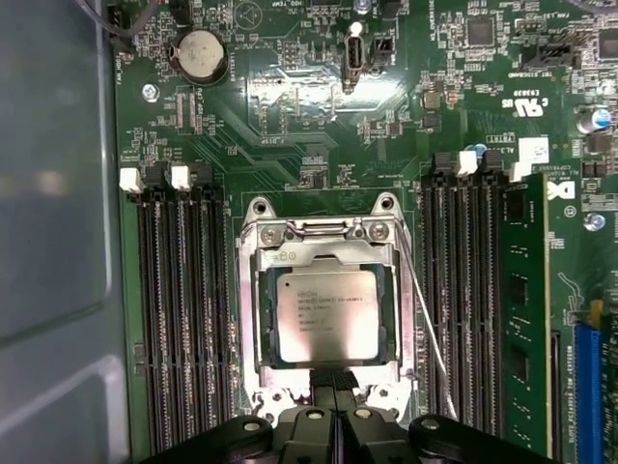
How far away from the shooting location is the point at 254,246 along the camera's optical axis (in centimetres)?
16.5

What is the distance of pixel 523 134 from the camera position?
16.8cm

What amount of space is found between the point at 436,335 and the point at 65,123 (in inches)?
6.74

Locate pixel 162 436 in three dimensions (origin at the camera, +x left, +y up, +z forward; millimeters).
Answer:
(65, -89, 169)

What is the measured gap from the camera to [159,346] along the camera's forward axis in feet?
0.551

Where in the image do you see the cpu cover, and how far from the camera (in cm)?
(329, 253), 16.2 cm

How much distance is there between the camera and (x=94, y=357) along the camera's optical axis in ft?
0.494

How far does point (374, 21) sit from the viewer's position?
0.548 feet

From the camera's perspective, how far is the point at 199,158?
16.8cm

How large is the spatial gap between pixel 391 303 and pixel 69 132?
14.4 centimetres

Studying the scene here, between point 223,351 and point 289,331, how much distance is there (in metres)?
0.032

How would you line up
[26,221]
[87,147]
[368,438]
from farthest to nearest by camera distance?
[87,147] → [26,221] → [368,438]

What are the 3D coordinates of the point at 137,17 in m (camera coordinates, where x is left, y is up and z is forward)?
(0.076, 0.097, 0.167)

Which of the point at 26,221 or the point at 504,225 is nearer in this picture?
the point at 26,221

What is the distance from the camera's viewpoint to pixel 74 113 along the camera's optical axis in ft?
0.470

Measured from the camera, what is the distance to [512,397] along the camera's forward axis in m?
0.159

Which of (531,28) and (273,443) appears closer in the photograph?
(273,443)

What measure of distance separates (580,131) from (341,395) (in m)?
0.154
